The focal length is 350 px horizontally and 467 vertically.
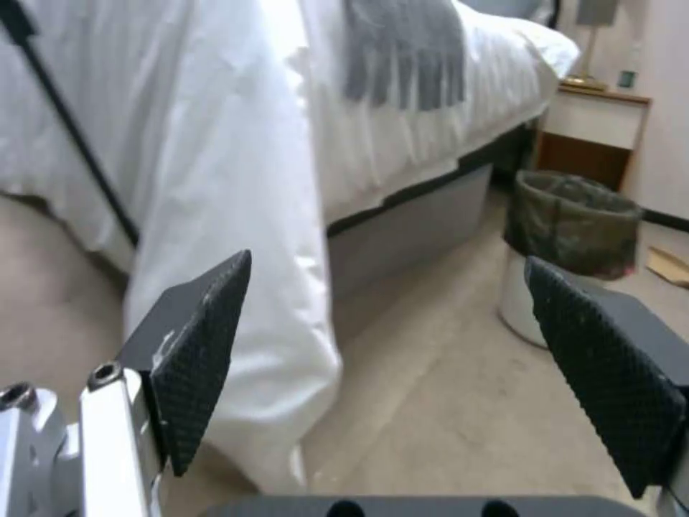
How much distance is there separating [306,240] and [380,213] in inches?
18.41

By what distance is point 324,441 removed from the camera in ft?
1.694

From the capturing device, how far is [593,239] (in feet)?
2.203

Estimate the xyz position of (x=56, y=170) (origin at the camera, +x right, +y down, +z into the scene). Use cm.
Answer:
(-59.7, -14.0, 72.1)

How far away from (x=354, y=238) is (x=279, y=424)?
19.34 inches

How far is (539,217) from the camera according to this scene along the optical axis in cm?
71.9

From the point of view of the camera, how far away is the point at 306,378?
337mm

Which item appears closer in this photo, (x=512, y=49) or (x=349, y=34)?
(x=349, y=34)

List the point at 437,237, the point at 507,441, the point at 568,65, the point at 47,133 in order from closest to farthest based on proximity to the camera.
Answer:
1. the point at 507,441
2. the point at 47,133
3. the point at 437,237
4. the point at 568,65

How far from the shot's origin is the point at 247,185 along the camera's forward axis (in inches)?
14.10

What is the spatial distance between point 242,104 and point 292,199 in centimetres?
9.4

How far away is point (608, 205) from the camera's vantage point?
0.797m

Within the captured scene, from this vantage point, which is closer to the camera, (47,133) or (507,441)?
(507,441)

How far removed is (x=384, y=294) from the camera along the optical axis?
0.881 metres

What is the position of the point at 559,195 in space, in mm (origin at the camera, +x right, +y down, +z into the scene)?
(543, -120, 865)

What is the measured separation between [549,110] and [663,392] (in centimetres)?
181.7

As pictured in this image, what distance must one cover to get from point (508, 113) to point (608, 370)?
4.125ft

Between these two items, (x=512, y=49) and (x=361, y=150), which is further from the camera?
(x=512, y=49)

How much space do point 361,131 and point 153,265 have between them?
1.047 ft

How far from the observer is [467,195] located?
3.881 feet

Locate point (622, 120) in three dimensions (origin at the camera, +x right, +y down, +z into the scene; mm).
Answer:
(1167, -433, 1433)

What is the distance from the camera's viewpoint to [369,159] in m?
0.569

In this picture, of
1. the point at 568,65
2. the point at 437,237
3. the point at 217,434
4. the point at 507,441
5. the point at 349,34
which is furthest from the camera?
the point at 568,65
